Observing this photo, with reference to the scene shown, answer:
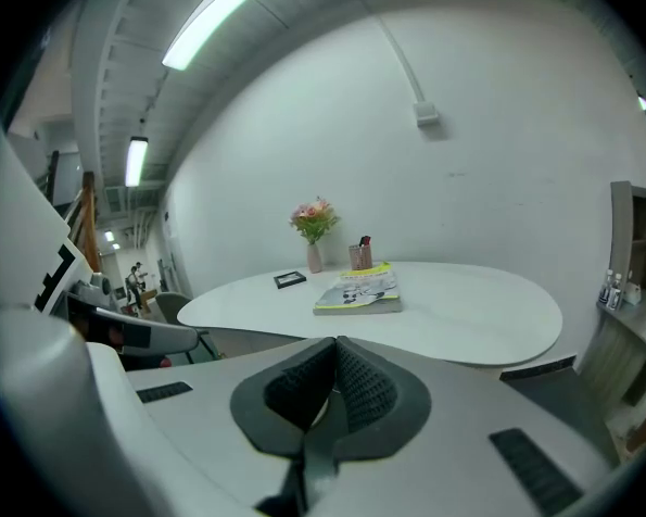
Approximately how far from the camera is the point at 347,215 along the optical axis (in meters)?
0.747

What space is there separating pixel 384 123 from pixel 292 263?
868 millimetres

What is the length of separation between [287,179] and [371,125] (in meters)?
0.524

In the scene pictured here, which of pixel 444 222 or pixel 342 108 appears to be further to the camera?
pixel 342 108

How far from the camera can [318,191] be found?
0.794m

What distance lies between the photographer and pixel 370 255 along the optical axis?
1.958ft

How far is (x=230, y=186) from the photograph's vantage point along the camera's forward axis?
1154 millimetres

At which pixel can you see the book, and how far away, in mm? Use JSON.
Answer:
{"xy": [359, 290], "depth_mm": 405}

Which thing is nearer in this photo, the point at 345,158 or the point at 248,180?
the point at 345,158

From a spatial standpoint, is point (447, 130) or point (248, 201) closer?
point (447, 130)

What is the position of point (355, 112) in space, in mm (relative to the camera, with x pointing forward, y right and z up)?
(611, 143, 689)

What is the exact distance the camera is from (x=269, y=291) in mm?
594

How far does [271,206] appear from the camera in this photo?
969 millimetres

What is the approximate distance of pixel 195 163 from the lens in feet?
4.763

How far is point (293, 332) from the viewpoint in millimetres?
309

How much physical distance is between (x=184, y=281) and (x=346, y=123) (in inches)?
122.81

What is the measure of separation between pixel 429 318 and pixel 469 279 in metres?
0.219

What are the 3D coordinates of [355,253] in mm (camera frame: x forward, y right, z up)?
(592, 119, 18)
